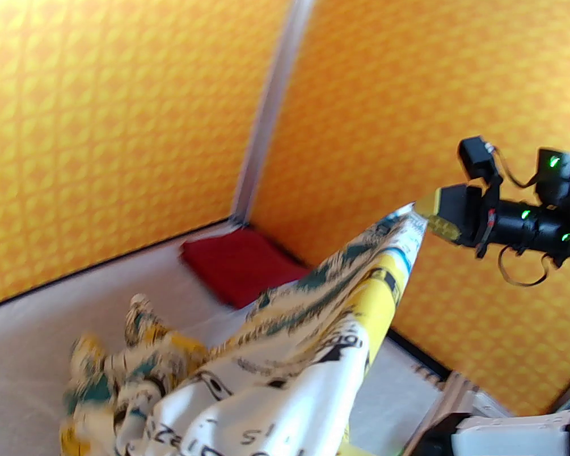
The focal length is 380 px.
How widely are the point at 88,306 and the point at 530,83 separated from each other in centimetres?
94.8

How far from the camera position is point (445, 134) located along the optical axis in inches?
27.22

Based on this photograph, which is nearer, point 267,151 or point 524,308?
point 524,308

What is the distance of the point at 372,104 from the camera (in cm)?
77.9

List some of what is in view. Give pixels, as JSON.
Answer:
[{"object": "cloth", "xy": [258, 417]}]

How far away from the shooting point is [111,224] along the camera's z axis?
0.775 m

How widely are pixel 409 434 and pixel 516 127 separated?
613mm

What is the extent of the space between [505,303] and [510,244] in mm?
367

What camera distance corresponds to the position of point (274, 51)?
870 millimetres

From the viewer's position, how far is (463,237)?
41.2cm

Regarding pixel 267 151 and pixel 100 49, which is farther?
pixel 267 151

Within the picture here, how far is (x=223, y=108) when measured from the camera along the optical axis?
0.855 metres

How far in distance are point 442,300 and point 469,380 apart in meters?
0.216

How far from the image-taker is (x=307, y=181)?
37.25 inches

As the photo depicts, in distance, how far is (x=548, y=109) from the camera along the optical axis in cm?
53.5

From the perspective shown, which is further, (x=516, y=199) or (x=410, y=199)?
(x=410, y=199)

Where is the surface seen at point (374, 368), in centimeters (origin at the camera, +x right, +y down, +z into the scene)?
(18.6, 28.9, 73.8)

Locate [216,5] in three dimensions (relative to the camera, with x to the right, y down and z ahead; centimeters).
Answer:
(-13.7, -45.3, 66.0)
